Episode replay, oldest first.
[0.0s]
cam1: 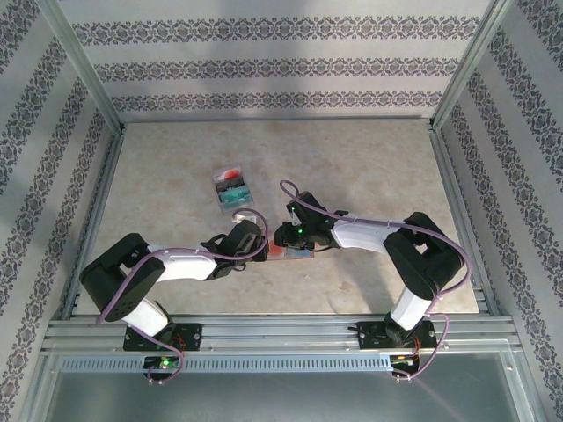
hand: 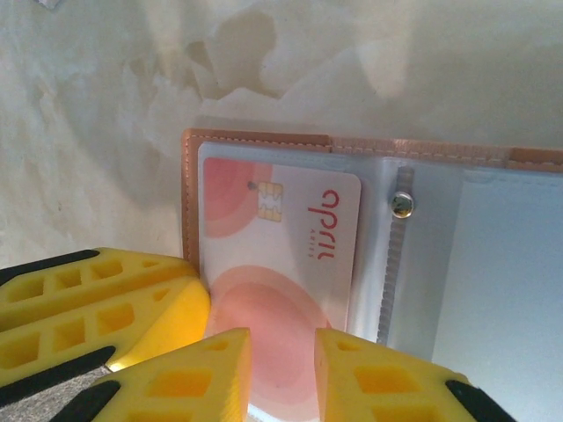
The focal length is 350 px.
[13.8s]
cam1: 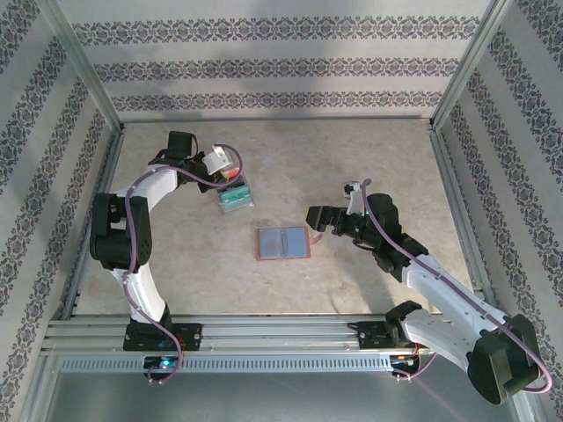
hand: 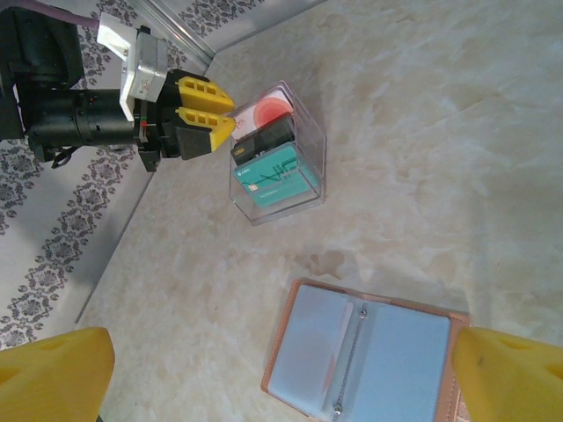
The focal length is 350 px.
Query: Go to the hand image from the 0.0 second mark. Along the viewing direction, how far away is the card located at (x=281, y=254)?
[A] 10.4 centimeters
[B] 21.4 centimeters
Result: [A] 10.4 centimeters
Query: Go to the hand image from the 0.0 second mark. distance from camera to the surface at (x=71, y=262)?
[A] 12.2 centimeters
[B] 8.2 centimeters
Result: [A] 12.2 centimeters
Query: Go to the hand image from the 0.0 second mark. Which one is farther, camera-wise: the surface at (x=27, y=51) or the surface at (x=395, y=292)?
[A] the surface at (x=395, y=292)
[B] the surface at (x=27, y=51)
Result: [B] the surface at (x=27, y=51)
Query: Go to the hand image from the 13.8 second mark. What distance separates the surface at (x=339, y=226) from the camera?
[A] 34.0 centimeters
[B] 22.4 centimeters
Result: [A] 34.0 centimeters
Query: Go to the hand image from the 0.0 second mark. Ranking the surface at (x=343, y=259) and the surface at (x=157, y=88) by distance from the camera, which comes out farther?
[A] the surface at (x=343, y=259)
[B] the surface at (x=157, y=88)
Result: [B] the surface at (x=157, y=88)
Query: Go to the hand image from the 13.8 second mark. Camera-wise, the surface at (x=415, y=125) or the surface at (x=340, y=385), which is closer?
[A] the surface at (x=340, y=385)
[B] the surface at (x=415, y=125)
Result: [A] the surface at (x=340, y=385)
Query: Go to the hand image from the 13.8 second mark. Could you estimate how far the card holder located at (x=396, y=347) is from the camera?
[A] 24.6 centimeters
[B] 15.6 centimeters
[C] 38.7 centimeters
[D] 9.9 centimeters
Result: [A] 24.6 centimeters
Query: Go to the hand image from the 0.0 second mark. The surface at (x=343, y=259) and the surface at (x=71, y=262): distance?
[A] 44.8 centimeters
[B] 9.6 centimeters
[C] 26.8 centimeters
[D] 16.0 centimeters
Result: [B] 9.6 centimeters
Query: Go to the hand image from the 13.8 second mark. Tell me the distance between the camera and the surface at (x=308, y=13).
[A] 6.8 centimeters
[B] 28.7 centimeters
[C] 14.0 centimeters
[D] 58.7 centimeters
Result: [D] 58.7 centimeters
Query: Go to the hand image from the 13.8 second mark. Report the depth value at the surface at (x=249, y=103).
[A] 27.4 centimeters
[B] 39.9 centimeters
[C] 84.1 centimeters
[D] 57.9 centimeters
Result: [B] 39.9 centimeters
